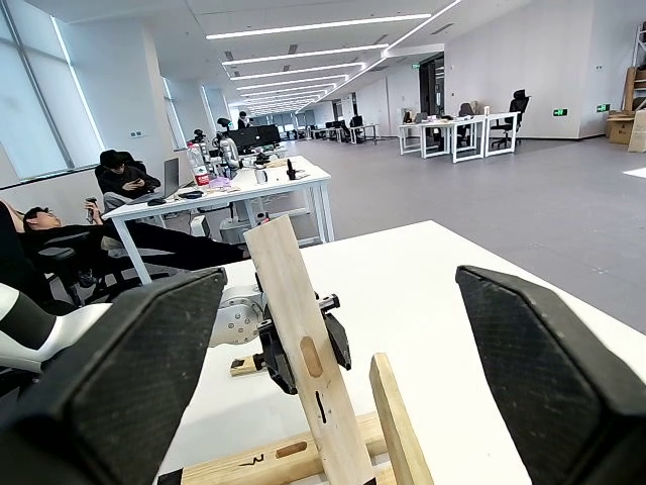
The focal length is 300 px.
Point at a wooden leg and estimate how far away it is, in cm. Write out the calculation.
Pixel: (273, 243)
Edges: (289, 363), (332, 348)
Size in the image = sqrt((332 - 289)^2 + (363 - 348)^2) = 46 px
Real size: about 3.7 cm
Distance from the camera = focal length * real size / size in the image = 300 * 3.7 / 46 = 24.1 cm
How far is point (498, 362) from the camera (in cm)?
7.6
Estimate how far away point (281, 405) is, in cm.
39.6
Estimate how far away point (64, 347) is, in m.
0.323
